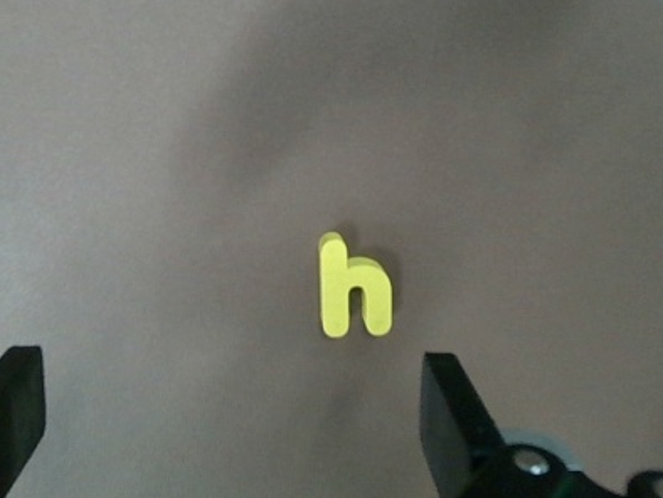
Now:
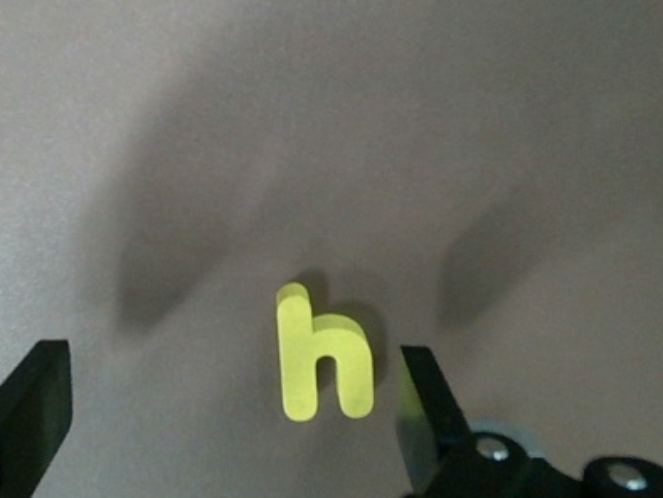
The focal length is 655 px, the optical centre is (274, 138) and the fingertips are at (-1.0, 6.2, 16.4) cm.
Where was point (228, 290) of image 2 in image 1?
[265, 237]
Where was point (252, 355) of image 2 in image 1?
[294, 287]
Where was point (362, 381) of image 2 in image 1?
[383, 307]
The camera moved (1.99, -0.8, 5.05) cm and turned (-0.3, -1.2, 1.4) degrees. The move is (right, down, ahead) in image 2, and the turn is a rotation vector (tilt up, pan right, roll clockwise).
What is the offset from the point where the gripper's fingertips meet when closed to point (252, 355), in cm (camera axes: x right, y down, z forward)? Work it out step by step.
In image 1: (294, 287)
Lens distortion: small
With the camera's turn undone = (294, 287) rotated by (0.3, 1.2, -1.4) degrees = (311, 283)
Parallax in y = 283 − 355 = -72 px
Pixels from centre = 283 − 138 = 145 px
Depth = (focal length × move down − pixels from centre × move ahead) / parallax = (655 × (-0.8) − 145 × 5.05) / (-72) = (-524 − 732.25) / (-72) = -1256.25 / (-72) = 17.4 cm
Right of the camera = (x − centre x) × depth / focal length = (252 − 274) × 17.4 / 655 = -0.6 cm
Down from the camera = (y − centre y) × depth / focal length = (355 − 138) × 17.4 / 655 = 5.8 cm
From the fingertips = (right, down, depth) − fingertips = (-0.6, 5.8, 17.4) − (-1.0, 6.2, 16.4) = (0.4, -0.4, 1.0) cm
Between the fingers? maybe
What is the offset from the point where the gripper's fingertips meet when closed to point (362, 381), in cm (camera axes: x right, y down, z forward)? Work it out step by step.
In image 1: (383, 307)
Lens distortion: small
With the camera's turn undone = (383, 307) rotated by (0.3, 1.2, -1.4) degrees = (401, 301)
Parallax in y = 301 − 381 = -80 px
Pixels from centre = 301 − 138 = 163 px
Depth = (focal length × move down − pixels from centre × move ahead) / parallax = (655 × (-0.8) − 163 × 5.05) / (-80) = (-524 − 823.15) / (-80) = -1347.15 / (-80) = 16.8 cm
Right of the camera = (x − centre x) × depth / focal length = (362 − 274) × 16.8 / 655 = 2.3 cm
Down from the camera = (y − centre y) × depth / focal length = (381 − 138) × 16.8 / 655 = 6.2 cm
From the fingertips = (right, down, depth) − fingertips = (2.3, 6.2, 16.8) − (-1.0, 6.2, 16.4) = (3.3, 0.0, 0.4) cm
Between the fingers? maybe
